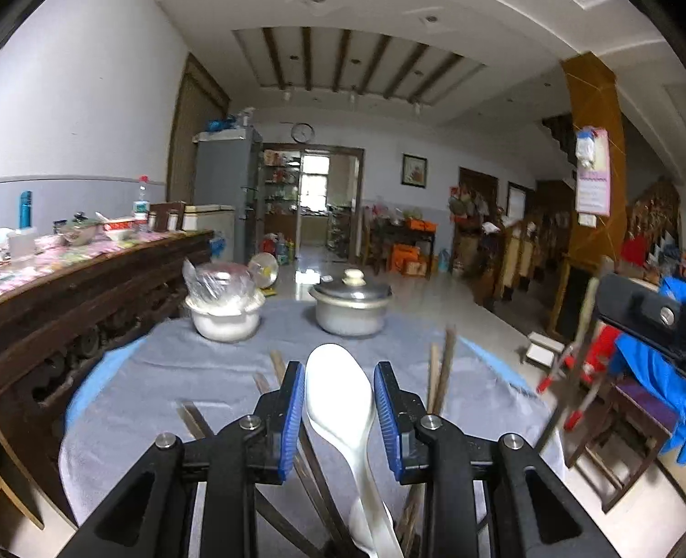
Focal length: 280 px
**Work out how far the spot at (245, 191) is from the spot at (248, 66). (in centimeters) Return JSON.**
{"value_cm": 173.4}

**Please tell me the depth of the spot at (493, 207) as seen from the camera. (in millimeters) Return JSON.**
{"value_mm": 4972}

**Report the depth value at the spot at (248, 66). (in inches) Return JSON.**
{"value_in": 102.5}

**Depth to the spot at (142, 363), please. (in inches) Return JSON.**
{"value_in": 16.6}

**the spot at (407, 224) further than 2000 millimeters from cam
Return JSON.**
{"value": true}

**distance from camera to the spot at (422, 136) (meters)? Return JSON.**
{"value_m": 4.531}

